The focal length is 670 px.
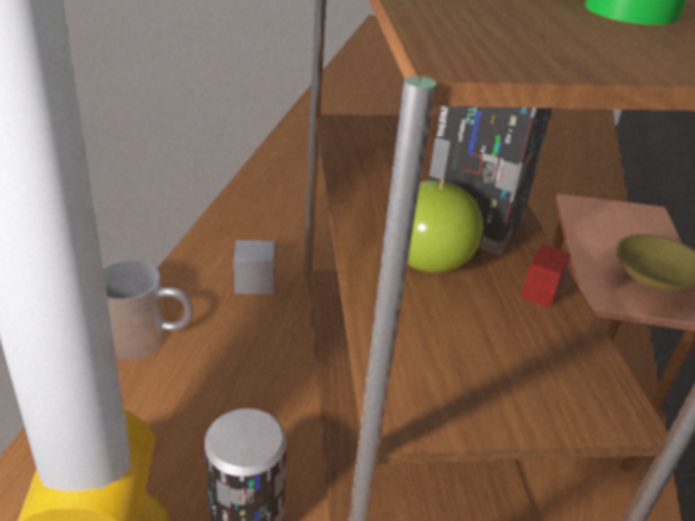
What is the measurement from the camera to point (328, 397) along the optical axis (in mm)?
730

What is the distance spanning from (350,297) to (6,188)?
263mm

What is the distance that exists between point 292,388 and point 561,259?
0.355 metres

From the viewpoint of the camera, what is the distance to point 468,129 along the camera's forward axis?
523mm

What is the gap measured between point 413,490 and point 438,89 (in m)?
0.479

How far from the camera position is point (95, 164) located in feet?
8.414

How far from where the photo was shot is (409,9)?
33.9 centimetres

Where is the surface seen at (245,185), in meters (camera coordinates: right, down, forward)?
(-0.168, -0.125, 1.096)

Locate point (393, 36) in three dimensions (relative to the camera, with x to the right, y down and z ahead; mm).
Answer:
(22, -106, 312)

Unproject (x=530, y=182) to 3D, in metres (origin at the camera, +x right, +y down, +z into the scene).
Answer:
(0.157, -0.067, 0.577)

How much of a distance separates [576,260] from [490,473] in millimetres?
225

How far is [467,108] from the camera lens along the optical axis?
51.5 centimetres

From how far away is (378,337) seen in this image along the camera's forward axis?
0.334 metres

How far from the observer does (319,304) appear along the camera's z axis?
2.797 feet

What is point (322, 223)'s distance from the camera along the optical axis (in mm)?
1021

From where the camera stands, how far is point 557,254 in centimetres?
51.8
